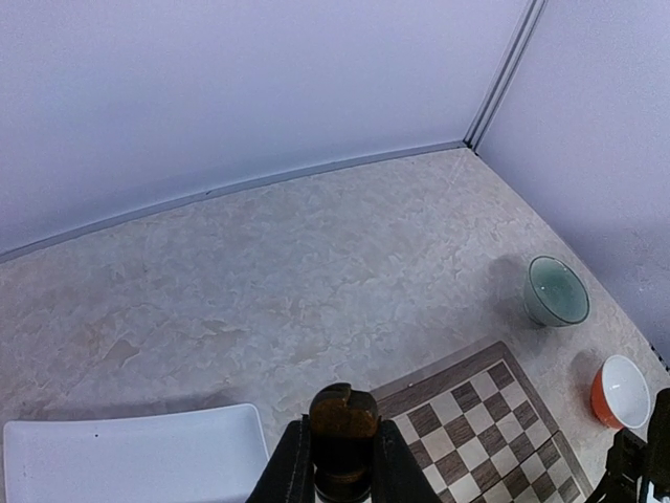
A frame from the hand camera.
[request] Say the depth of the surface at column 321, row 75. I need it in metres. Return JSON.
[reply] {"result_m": 0.516}
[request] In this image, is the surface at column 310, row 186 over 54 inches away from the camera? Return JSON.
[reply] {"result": false}
